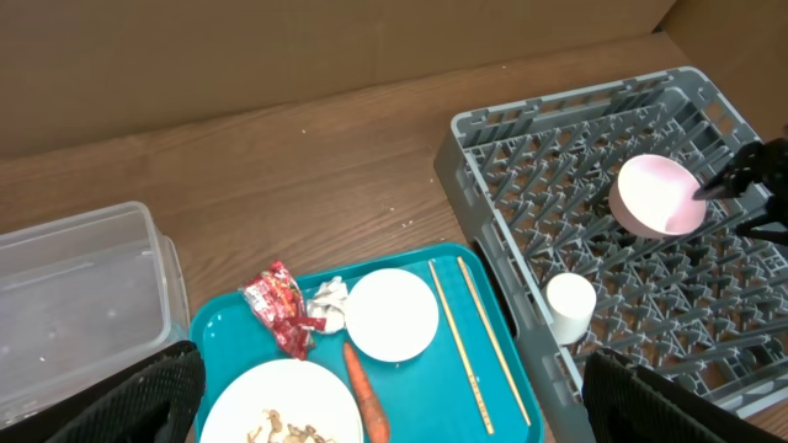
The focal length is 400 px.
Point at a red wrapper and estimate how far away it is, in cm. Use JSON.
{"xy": [282, 311], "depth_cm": 52.2}
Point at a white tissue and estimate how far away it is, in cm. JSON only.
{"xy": [328, 299], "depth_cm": 52.6}
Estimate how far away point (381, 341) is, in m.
0.497
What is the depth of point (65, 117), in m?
0.593
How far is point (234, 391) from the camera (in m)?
0.479
